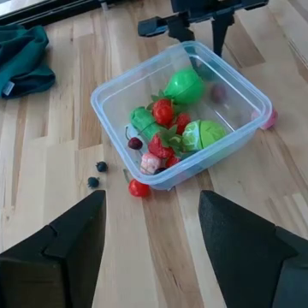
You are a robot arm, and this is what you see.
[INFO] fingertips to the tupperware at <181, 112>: 28.7 cm
